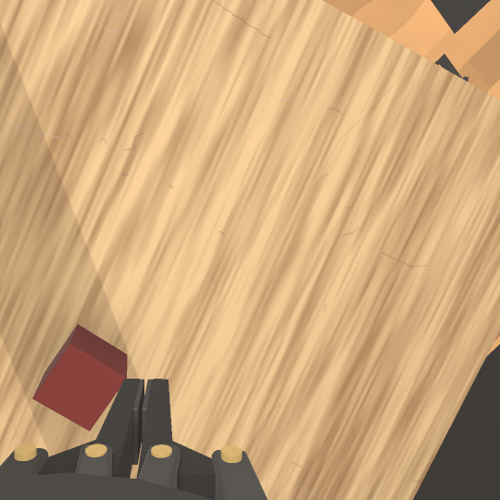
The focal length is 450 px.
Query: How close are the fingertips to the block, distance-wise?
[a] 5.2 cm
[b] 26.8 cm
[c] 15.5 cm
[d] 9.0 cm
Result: [a] 5.2 cm
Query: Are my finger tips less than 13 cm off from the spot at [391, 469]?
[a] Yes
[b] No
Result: [b] No
